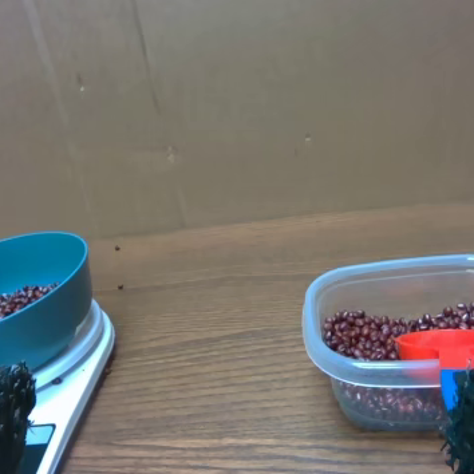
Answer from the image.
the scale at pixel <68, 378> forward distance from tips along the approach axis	197 mm
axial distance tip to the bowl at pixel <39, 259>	311 mm
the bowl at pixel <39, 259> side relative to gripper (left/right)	Left
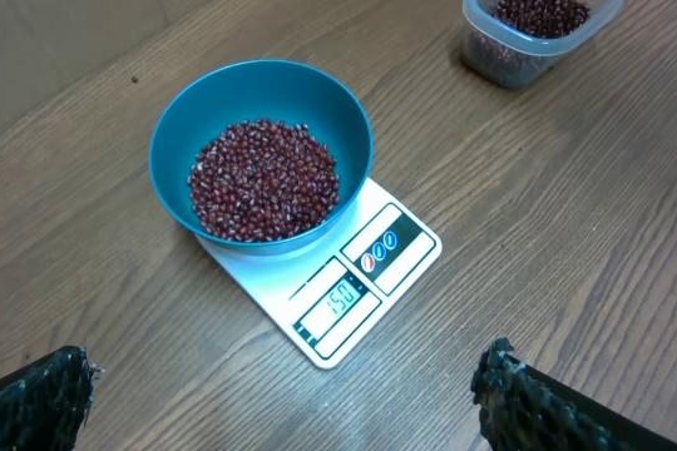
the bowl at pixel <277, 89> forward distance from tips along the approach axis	301 mm
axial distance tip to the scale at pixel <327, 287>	209 mm
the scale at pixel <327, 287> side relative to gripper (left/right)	Right
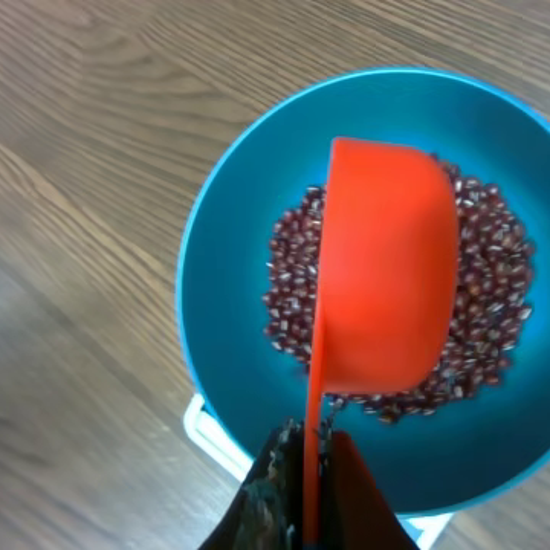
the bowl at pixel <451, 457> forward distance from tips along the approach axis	80 mm
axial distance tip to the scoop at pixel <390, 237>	20 mm
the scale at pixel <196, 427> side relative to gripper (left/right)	Left
